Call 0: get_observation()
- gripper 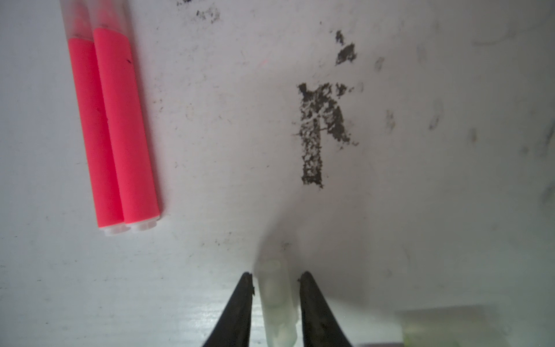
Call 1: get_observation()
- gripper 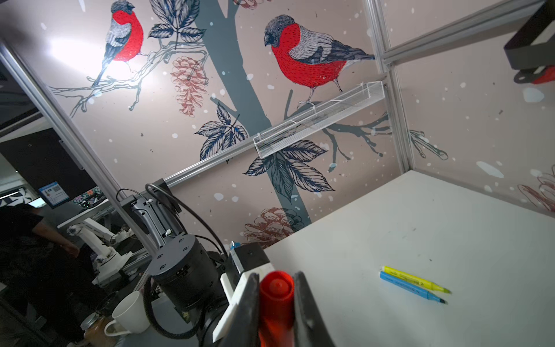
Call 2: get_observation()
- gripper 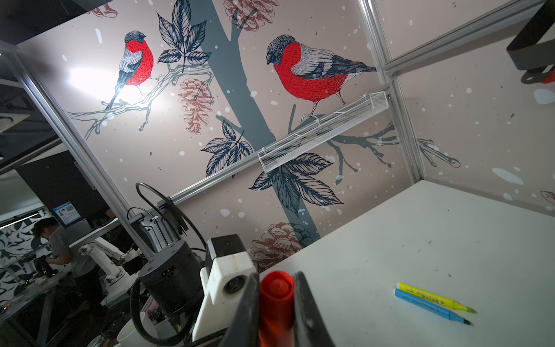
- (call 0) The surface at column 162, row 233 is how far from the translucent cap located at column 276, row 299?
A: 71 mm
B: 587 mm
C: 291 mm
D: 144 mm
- A
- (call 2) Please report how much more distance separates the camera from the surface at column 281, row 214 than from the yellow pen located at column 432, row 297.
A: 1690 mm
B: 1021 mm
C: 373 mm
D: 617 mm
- C
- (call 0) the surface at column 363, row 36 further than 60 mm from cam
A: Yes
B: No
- A
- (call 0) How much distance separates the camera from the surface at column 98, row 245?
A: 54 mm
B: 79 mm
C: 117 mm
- C
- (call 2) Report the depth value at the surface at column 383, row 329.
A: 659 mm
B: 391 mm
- B
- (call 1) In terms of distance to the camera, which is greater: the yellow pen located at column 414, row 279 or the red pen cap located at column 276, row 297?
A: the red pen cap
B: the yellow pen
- B
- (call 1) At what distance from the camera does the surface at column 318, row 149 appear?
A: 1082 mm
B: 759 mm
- B
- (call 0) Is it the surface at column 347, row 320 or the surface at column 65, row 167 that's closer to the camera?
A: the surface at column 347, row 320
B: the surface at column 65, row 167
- A
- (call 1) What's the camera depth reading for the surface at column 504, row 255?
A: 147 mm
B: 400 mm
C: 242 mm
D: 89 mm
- B
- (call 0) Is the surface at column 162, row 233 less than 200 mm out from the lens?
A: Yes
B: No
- A
